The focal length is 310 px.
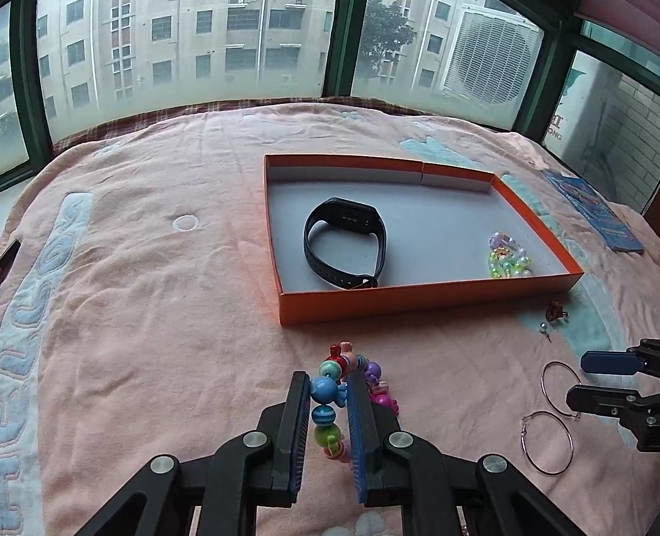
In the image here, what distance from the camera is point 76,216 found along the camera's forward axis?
0.248 meters

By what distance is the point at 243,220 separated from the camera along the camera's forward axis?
0.868ft

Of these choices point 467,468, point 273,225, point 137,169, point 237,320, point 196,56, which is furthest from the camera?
point 196,56

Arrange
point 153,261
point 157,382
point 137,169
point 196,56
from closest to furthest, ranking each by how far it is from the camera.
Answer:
point 157,382
point 153,261
point 137,169
point 196,56

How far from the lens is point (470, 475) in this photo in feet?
0.205

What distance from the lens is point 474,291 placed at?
0.209m

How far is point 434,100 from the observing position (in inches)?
25.40

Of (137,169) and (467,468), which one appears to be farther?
(137,169)

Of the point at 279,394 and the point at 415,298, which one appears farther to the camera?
the point at 415,298

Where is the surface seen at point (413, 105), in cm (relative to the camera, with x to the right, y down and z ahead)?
(19.4, -38.8, 64.2)

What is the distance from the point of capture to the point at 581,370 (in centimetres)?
18.9

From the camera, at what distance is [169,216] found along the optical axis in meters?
0.261

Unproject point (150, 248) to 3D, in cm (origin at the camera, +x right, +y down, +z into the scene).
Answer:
(-14.9, -1.9, 22.6)

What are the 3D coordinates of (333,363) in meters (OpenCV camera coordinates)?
(0.002, 0.041, 0.128)

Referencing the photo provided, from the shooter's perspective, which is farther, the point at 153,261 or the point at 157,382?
the point at 153,261

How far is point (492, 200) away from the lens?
368 millimetres

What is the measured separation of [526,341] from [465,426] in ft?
0.327

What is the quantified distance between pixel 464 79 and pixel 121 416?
871 mm

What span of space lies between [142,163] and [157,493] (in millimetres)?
400

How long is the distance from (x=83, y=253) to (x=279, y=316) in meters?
0.198

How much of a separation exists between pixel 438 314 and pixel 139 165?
0.384m

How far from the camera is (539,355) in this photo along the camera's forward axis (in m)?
0.197

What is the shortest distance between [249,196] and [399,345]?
202 mm
